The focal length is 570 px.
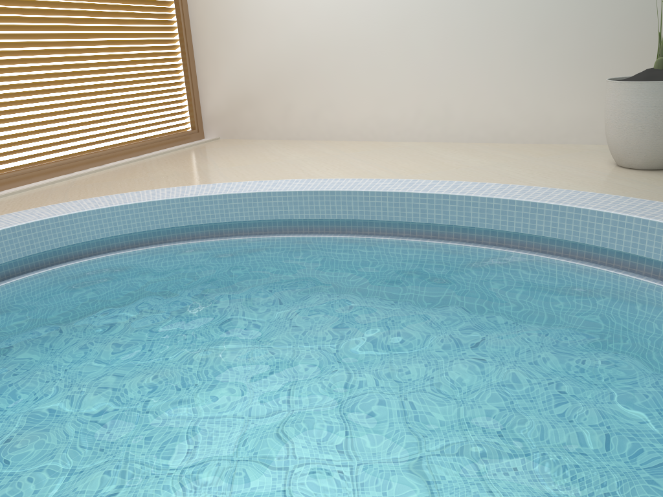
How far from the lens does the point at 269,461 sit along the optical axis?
184 centimetres

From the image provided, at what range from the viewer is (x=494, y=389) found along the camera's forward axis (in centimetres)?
215

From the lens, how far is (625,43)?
196 inches

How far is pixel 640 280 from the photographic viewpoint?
9.87ft

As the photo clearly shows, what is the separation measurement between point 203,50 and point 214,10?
18.8 inches

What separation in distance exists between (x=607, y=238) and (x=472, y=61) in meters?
3.03

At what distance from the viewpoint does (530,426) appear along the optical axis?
6.33 ft

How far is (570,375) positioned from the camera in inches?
86.8

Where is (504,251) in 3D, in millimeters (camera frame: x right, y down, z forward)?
(1065, 18, 3532)

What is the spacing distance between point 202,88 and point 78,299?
4.39 metres

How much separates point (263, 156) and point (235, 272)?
2489 millimetres

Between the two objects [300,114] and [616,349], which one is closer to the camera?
[616,349]

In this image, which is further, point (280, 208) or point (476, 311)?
point (280, 208)

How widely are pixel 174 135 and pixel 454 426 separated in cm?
560

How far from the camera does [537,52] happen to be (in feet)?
17.4

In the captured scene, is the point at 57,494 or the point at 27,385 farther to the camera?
the point at 27,385

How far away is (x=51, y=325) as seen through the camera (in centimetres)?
289

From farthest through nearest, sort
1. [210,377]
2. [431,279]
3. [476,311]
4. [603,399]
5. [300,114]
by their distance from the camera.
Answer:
[300,114]
[431,279]
[476,311]
[210,377]
[603,399]

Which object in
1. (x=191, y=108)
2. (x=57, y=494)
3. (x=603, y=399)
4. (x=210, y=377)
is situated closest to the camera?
(x=57, y=494)

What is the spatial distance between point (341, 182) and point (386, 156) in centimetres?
141

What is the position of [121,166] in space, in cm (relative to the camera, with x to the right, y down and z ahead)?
(-206, -80, 563)

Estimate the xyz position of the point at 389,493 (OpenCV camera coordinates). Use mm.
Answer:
(169, 716, 1679)

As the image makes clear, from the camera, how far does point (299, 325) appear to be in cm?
273
